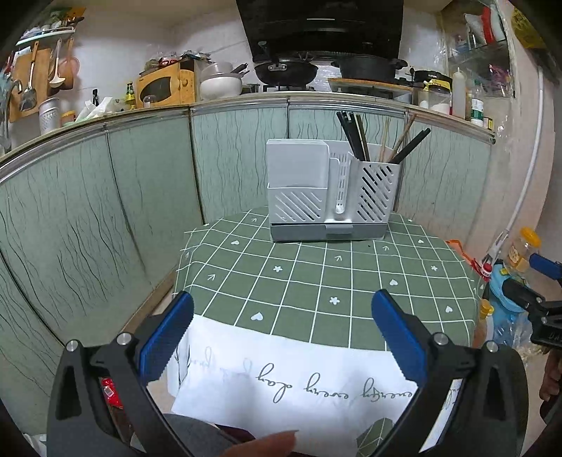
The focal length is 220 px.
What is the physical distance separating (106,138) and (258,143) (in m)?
0.577

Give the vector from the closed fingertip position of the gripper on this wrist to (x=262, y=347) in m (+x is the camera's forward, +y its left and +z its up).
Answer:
(0.097, 0.022, -0.098)

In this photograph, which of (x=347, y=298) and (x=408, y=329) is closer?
(x=408, y=329)

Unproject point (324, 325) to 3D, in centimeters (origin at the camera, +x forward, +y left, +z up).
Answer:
(25.5, -5.4, -11.6)

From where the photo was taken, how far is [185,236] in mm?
459

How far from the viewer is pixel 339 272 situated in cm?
33.9

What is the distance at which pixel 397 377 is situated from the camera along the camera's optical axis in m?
0.179

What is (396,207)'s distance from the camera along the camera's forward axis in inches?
30.89

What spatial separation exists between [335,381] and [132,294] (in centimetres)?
76.4

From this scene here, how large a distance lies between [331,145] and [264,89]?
84.6 cm

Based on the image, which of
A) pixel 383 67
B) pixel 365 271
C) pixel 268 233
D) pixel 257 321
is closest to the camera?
pixel 257 321

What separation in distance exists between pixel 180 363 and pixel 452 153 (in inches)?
39.55

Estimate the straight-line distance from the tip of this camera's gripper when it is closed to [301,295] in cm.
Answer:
18.0

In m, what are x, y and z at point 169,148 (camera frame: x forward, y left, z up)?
(0.747, 0.457, 0.348)

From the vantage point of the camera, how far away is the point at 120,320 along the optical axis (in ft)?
1.873

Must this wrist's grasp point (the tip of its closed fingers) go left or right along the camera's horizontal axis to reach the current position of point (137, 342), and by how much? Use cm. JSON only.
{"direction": "left", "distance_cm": 5.5}

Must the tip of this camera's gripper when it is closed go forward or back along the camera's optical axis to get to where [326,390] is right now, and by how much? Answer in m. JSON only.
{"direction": "forward", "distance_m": 0.049}

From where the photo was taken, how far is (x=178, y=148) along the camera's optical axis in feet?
2.630

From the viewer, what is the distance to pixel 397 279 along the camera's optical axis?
316 millimetres

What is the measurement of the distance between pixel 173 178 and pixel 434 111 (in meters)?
1.082

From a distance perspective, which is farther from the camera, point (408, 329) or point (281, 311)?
point (281, 311)

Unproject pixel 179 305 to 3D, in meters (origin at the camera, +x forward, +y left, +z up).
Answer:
(0.092, 0.049, -0.034)

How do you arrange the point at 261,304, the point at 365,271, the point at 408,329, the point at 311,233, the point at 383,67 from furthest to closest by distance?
the point at 383,67 > the point at 311,233 > the point at 365,271 > the point at 261,304 > the point at 408,329

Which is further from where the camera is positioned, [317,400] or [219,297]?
[219,297]

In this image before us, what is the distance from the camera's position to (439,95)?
0.558 metres

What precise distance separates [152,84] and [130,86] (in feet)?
0.520

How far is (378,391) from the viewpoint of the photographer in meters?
0.169
